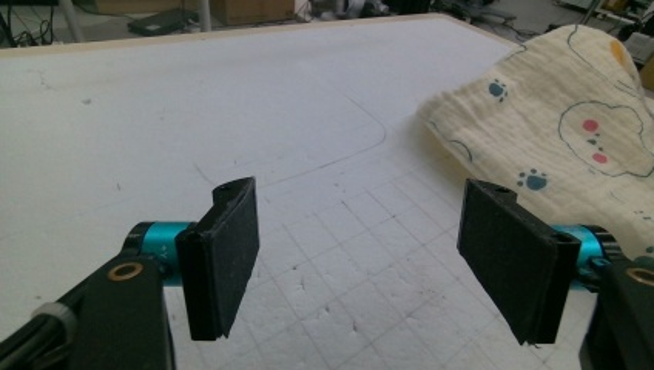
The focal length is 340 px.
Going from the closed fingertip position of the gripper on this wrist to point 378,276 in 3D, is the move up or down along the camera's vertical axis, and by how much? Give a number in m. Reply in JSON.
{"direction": "down", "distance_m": 0.037}

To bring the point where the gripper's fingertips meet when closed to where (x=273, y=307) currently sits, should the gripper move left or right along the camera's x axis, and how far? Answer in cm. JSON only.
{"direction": "left", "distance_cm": 3.3}

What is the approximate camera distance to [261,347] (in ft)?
0.433

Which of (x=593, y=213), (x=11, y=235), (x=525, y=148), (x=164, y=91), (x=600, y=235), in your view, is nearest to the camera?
(x=600, y=235)

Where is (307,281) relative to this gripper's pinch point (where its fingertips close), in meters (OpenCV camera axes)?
(-0.019, 0.038, 0.043)

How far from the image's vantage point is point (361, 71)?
340mm

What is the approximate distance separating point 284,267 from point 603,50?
0.839 ft

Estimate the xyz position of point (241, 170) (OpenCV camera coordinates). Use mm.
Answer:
(-53, -9, 207)

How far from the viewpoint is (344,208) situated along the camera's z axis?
19.4 cm

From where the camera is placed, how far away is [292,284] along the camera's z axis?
0.507 ft

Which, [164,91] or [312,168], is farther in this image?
[164,91]

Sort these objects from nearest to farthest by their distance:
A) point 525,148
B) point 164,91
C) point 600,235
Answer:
point 600,235
point 525,148
point 164,91

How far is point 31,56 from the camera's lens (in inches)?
11.01

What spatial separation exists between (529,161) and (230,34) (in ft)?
1.062

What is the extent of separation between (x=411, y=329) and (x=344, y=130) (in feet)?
0.504

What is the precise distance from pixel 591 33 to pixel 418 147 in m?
0.140

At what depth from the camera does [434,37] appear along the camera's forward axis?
46.0 centimetres

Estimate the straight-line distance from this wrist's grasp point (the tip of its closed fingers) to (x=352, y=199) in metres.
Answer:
0.088

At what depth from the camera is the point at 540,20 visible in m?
3.246

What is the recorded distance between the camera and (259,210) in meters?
0.185

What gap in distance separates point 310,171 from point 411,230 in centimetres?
7.2

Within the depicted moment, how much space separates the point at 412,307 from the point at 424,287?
14mm

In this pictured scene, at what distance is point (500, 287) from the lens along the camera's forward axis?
0.272 ft

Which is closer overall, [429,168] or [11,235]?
[11,235]

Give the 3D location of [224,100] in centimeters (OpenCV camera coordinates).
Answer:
(-8.1, -6.7, 26.5)

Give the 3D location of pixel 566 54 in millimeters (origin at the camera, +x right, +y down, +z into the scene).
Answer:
(163, -89, 225)
